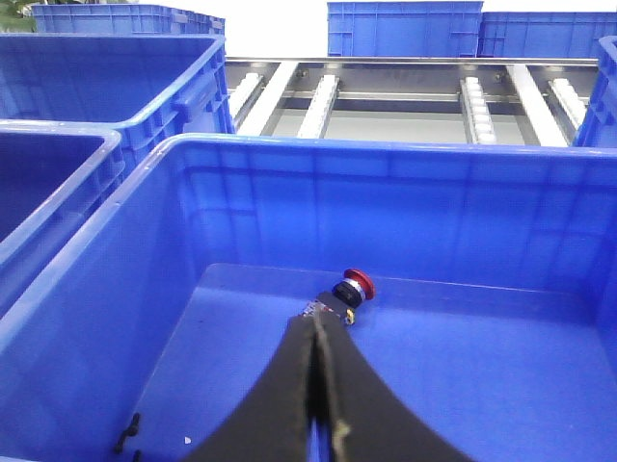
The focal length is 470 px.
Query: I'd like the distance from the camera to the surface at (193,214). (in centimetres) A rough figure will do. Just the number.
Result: 49
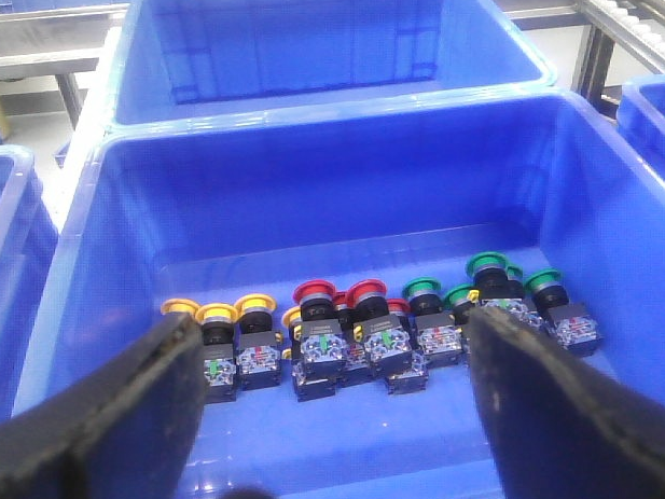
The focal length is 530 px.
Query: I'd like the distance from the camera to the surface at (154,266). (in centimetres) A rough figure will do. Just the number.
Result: 52
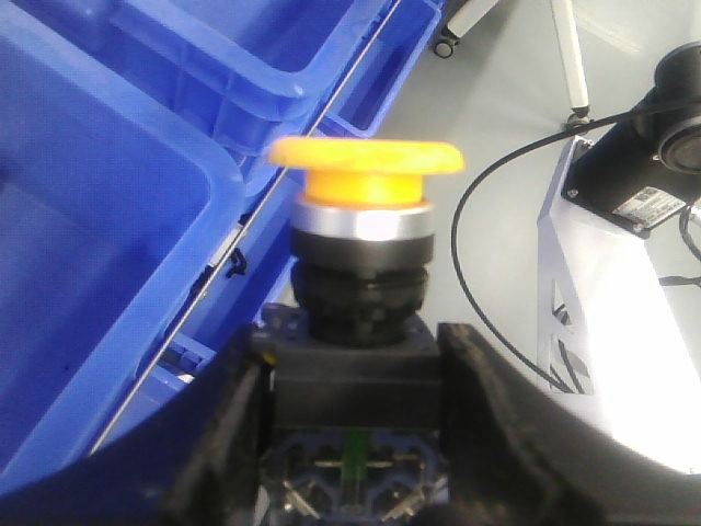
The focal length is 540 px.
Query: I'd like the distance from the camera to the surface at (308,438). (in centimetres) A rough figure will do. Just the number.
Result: 11
